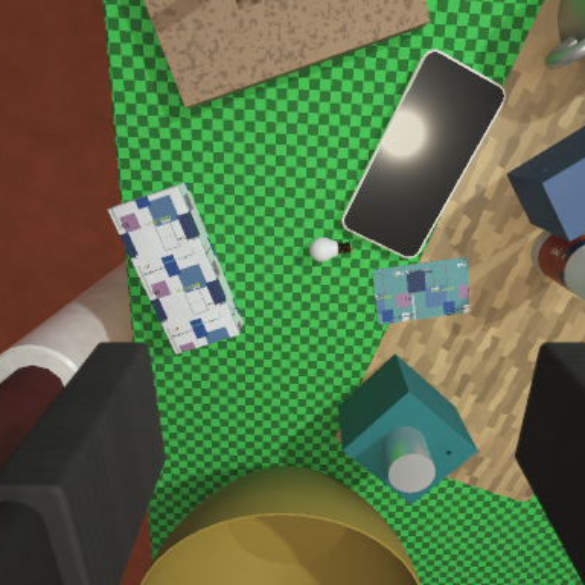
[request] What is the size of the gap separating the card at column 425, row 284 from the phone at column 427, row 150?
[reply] 0.7cm.
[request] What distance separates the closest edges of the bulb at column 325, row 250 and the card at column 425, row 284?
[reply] 2.9cm.
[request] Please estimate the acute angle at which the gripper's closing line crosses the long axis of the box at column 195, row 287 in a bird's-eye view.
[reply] 71°.
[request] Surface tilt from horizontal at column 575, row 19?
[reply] 89°.
